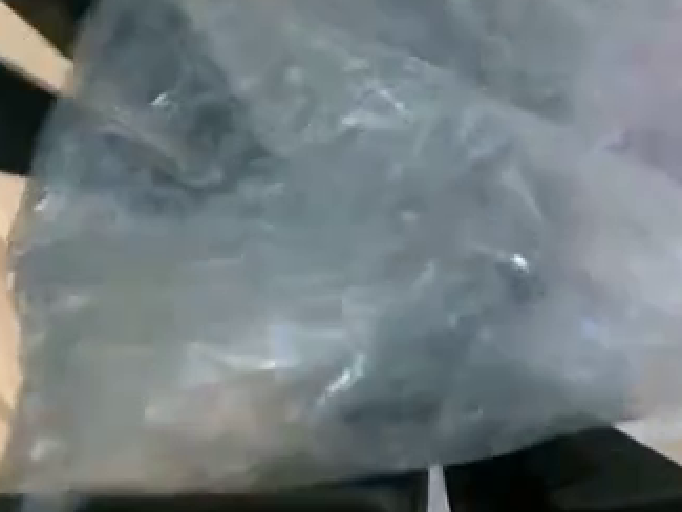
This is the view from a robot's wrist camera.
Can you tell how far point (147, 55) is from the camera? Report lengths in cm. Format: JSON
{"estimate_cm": 9.7}

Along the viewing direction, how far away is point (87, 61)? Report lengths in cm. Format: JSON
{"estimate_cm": 9.5}

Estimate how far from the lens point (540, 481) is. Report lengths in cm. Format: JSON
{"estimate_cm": 6.0}

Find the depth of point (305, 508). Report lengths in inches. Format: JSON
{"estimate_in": 1.4}

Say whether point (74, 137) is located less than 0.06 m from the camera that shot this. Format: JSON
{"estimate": false}

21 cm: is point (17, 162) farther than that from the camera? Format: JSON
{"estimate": false}

